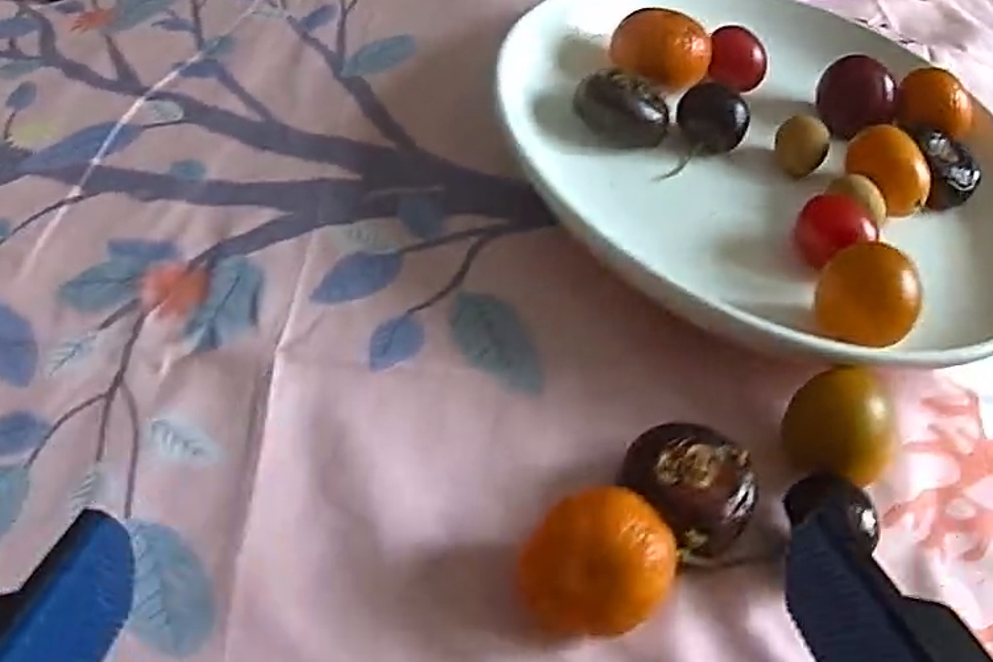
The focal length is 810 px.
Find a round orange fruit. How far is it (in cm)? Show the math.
Pixel: (598, 563)
Opposite edges: (535, 618), (659, 512)
Apparent size = √((659 − 535)² + (618 − 512)²) = 163 px
Real size ≈ 4.0 cm
Depth = focal length × real size / apparent size = 810 × 4.0 / 163 = 19.9 cm
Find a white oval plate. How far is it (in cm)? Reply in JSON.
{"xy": [700, 241], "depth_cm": 29.4}
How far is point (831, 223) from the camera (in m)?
0.27
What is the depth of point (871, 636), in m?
0.09
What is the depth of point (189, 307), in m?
0.27
